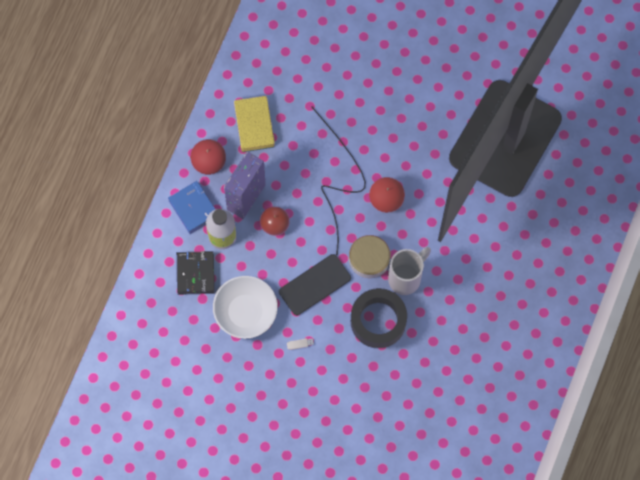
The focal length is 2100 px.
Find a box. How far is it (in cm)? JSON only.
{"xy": [195, 272], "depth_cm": 426.2}
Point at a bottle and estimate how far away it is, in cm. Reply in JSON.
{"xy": [221, 229], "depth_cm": 419.4}
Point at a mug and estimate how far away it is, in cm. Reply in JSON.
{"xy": [407, 270], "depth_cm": 428.9}
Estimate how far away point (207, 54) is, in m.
5.145
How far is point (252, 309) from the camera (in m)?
4.265
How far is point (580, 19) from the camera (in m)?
4.447
